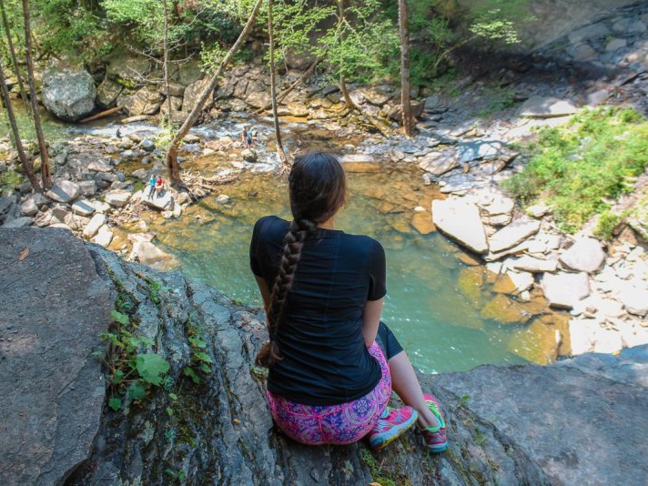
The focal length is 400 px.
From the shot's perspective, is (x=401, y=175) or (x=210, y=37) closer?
(x=401, y=175)

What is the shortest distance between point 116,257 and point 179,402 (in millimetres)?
1714

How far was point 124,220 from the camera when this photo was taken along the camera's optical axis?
30.2 feet

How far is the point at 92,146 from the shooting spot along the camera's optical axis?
40.6 ft

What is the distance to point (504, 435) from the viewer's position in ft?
10.3

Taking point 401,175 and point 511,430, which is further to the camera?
point 401,175

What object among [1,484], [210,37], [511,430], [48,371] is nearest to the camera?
[1,484]

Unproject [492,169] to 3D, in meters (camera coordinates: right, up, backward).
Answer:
(4.38, 1.90, -10.29)

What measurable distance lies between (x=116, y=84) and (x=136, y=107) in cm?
171

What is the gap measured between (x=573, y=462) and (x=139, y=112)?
54.0 ft

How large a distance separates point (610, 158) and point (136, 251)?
1008cm

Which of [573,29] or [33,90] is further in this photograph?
[573,29]

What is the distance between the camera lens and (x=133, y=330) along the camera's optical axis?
96.3 inches

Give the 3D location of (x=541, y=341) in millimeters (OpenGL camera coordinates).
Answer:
(3567, -1621, -6501)

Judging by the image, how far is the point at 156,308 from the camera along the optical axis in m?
2.87

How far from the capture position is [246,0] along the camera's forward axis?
1005 centimetres

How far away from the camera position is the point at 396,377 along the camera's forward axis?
239 centimetres

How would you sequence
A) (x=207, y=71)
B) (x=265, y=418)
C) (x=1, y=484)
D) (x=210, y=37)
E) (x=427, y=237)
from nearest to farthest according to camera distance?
(x=1, y=484) → (x=265, y=418) → (x=427, y=237) → (x=207, y=71) → (x=210, y=37)

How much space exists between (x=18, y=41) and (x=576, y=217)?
1569 centimetres

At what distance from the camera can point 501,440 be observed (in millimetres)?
3072

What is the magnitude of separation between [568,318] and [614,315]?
0.69 meters

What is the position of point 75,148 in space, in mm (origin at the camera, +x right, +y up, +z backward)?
(-7381, 2808, -12087)

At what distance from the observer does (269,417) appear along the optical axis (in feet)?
7.82
